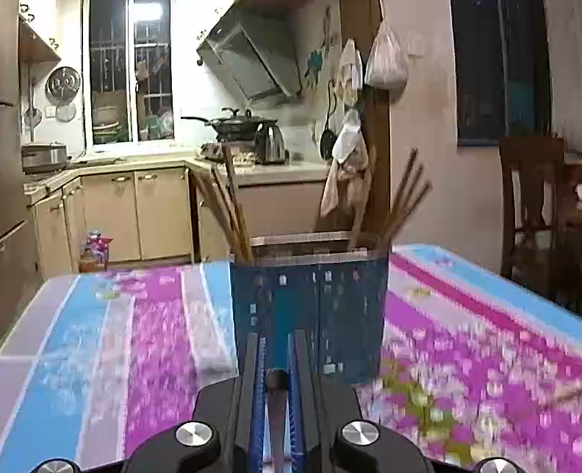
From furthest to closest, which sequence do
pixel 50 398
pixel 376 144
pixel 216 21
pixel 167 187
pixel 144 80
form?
pixel 144 80 > pixel 167 187 > pixel 216 21 > pixel 376 144 > pixel 50 398

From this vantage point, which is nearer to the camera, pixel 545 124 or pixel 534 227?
pixel 534 227

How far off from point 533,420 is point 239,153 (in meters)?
2.131

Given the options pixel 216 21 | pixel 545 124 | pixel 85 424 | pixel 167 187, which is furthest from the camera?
pixel 167 187

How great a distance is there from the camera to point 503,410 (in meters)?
0.375

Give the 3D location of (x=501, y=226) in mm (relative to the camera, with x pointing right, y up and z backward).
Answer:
(1021, 45, -2030)

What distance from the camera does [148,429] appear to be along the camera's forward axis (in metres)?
0.367

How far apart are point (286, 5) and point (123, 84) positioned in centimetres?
176.0

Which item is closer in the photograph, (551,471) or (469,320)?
(551,471)

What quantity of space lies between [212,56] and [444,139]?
2.127 metres

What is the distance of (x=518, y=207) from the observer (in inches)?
79.10

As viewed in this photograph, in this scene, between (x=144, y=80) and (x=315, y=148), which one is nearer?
(x=315, y=148)

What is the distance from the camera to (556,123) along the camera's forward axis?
7.089ft

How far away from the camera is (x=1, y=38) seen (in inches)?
38.17

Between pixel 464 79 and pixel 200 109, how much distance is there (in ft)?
7.606

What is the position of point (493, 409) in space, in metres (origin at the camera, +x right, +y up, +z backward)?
(0.194, -0.165, -0.379)

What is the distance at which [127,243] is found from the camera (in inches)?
123.65

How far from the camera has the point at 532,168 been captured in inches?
77.46

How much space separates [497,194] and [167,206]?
86.30 inches

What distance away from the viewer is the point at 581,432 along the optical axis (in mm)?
320

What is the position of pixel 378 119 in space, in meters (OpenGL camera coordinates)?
(0.343, 0.455, -1.713)

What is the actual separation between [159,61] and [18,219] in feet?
8.924

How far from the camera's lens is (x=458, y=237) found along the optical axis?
1.936m
